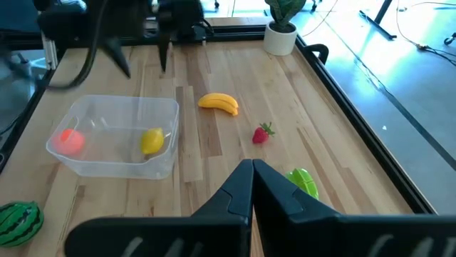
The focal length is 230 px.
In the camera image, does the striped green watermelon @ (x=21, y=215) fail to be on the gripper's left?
no
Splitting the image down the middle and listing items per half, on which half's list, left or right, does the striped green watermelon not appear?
right
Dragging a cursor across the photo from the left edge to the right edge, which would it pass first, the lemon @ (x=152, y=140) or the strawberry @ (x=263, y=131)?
the lemon
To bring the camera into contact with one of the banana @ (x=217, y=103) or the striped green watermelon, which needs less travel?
the striped green watermelon
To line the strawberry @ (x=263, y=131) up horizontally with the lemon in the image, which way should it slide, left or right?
left
